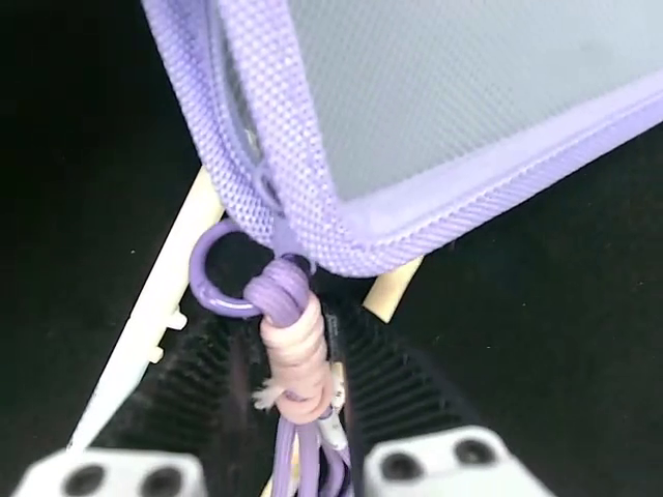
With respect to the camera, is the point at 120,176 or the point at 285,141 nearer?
the point at 285,141

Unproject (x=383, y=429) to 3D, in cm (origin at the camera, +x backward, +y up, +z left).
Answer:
(-8.6, -3.4, -1.1)

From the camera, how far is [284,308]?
0.374 feet

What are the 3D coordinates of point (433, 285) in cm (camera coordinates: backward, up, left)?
(-17.9, -1.6, -4.1)

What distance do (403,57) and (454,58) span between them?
1.7 centimetres

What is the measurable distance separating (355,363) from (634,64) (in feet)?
0.472

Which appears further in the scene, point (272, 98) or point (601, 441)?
point (601, 441)

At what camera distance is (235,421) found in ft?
0.316

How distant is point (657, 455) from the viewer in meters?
0.218

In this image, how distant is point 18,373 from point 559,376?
0.677ft

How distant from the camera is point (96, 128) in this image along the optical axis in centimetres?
14.7

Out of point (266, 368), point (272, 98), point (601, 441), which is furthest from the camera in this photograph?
point (601, 441)

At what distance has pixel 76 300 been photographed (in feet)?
0.515

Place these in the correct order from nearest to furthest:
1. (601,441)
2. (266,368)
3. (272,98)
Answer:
(272,98) → (266,368) → (601,441)

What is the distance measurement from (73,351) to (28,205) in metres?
0.051

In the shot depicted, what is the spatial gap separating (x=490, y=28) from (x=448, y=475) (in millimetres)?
128

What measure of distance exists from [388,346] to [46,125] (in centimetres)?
12.2

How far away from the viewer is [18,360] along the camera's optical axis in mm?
158

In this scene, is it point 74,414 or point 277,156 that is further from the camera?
point 74,414

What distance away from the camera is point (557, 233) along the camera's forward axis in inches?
7.22

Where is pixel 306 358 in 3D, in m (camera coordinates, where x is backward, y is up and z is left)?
(-0.120, -0.029, 0.005)

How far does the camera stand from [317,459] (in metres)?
0.141

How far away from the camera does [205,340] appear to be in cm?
10.7
